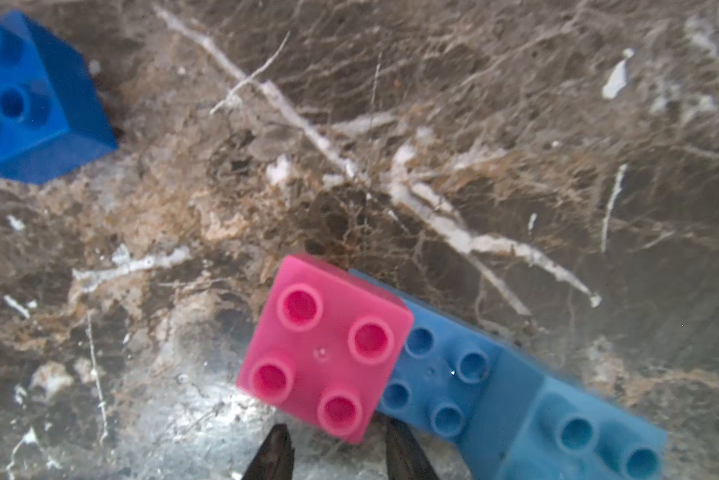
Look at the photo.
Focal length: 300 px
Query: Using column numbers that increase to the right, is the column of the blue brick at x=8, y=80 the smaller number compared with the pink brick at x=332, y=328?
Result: Yes
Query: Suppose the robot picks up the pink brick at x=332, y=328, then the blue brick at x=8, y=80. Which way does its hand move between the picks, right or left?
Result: Left
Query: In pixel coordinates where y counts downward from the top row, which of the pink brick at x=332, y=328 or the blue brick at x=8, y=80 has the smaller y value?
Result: The blue brick
